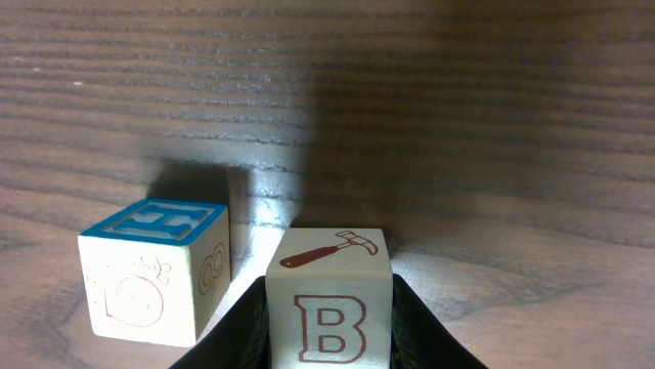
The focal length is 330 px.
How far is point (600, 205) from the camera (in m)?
0.097
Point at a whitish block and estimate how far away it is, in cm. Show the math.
Position in the image: (329, 273)
Edges: (267, 298), (391, 298)
Apparent span = 391 − 267 = 124 px
Actual span ≈ 3.0 cm
Distance from the camera = focal length × actual span / apparent span = 330 × 3.0 / 124 = 8.0 cm
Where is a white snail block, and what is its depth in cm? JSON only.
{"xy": [156, 250], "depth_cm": 8.3}
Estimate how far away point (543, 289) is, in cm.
10.6
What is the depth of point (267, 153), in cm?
10.3
